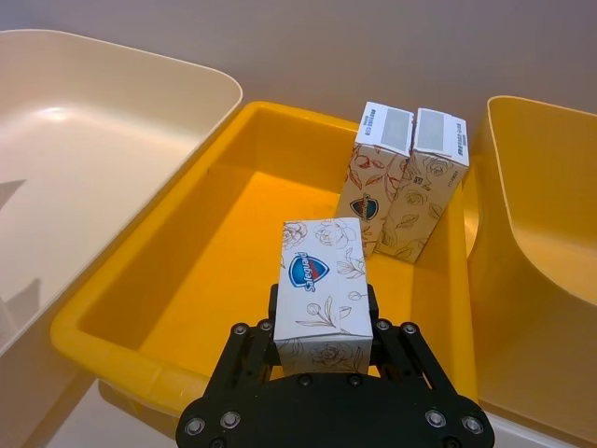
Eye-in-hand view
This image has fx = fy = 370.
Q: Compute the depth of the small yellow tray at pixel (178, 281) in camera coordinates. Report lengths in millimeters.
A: roughly 246 mm
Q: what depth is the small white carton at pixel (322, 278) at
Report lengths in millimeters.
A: roughly 148 mm
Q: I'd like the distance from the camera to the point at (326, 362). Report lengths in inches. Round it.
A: roughly 6 in
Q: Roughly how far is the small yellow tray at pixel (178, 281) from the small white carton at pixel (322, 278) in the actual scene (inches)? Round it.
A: roughly 5 in
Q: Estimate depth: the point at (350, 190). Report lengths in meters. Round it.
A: roughly 0.25 m
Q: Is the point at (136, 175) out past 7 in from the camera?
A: yes
